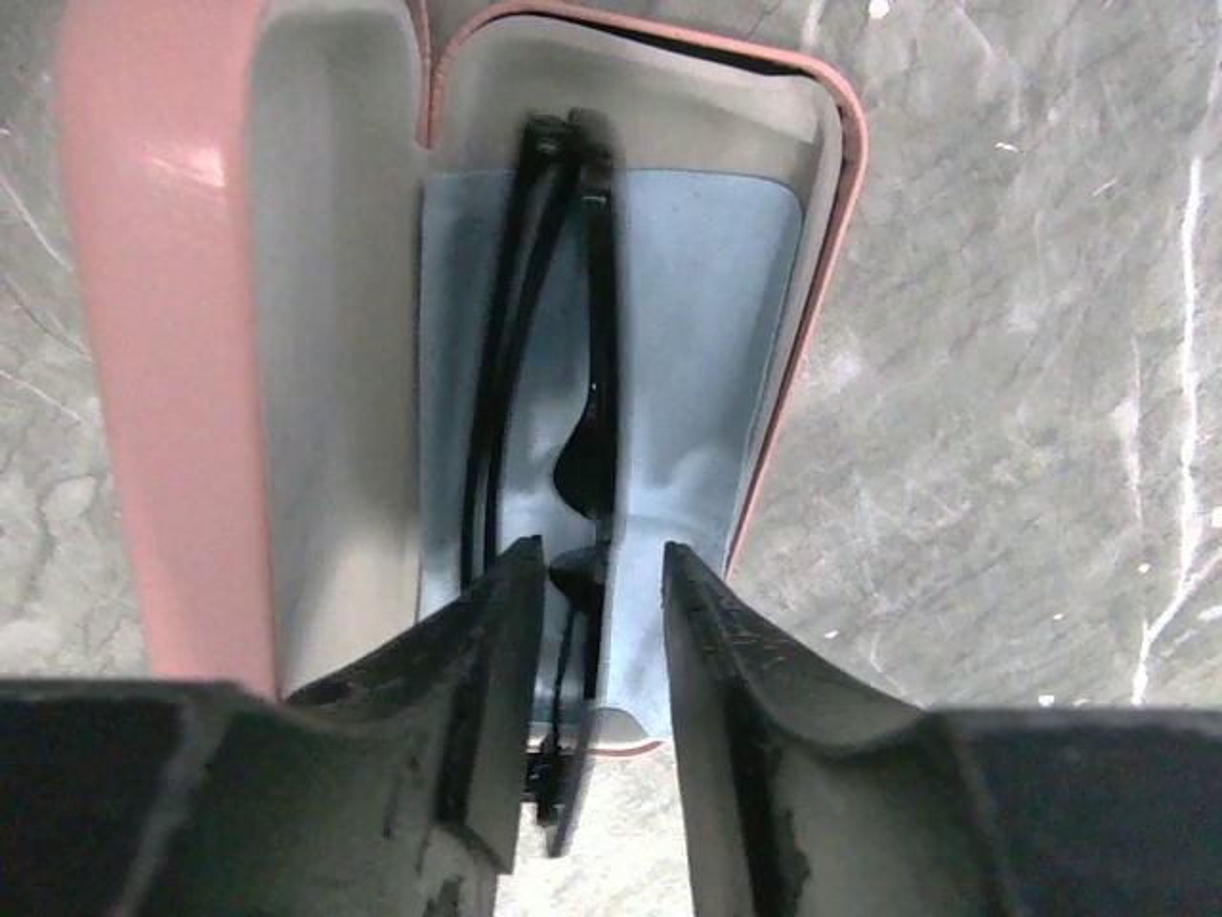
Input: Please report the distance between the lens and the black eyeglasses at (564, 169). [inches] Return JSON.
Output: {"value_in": 5.0}
